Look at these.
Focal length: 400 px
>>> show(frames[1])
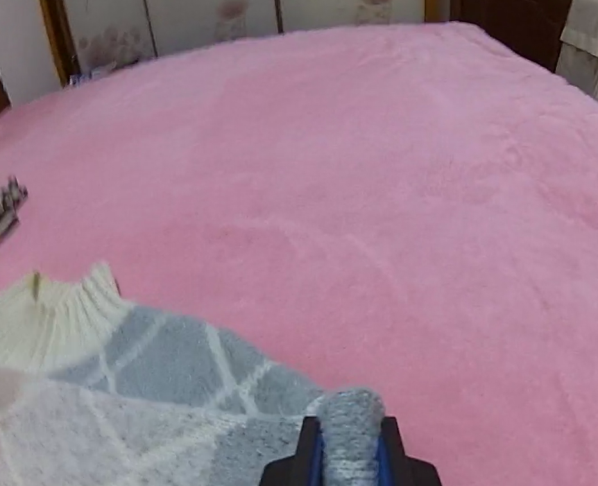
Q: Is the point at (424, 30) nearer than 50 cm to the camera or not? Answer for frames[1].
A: No
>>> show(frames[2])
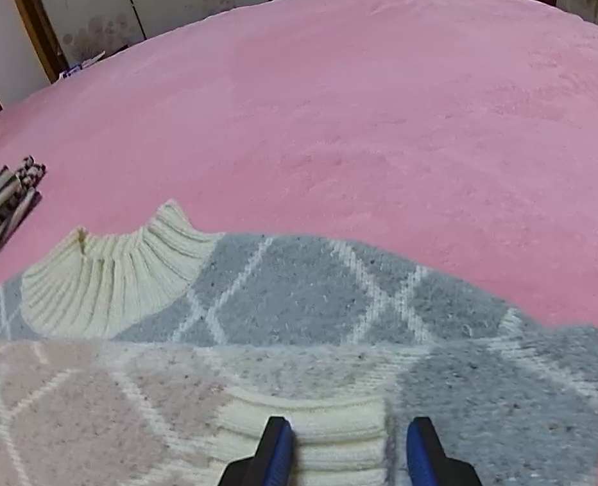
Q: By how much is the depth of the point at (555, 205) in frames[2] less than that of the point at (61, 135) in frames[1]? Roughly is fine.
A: 58 cm
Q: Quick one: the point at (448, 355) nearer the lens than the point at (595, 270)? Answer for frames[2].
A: Yes
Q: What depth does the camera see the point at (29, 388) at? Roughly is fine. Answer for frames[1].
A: 19 cm
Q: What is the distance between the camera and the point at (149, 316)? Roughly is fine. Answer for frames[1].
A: 22 cm
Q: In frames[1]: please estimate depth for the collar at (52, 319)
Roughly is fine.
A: 24 cm
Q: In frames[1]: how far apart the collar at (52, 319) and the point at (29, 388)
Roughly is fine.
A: 6 cm
